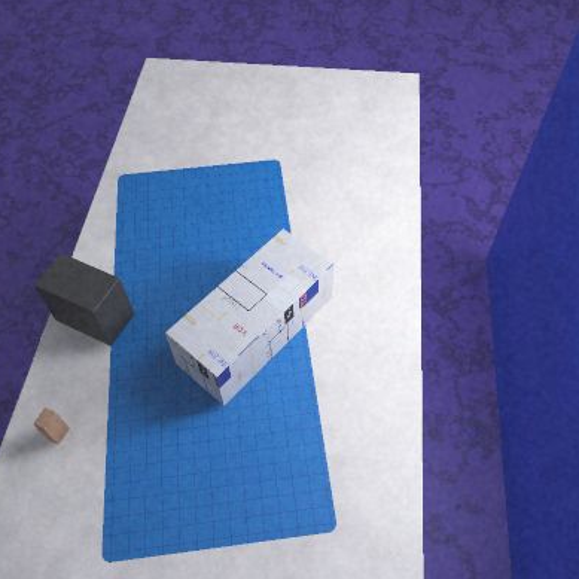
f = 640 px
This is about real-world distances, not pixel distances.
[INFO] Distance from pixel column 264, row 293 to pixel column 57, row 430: 12.6 inches
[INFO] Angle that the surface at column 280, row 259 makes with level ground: 0 deg
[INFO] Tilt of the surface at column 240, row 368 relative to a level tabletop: 90 deg
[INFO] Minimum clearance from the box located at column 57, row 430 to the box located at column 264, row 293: 6.4 inches
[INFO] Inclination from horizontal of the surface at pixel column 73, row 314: 90 deg
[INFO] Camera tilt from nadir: 33 deg
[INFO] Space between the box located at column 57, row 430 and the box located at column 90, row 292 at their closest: 5.0 inches
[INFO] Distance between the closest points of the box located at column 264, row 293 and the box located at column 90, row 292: 3.9 inches
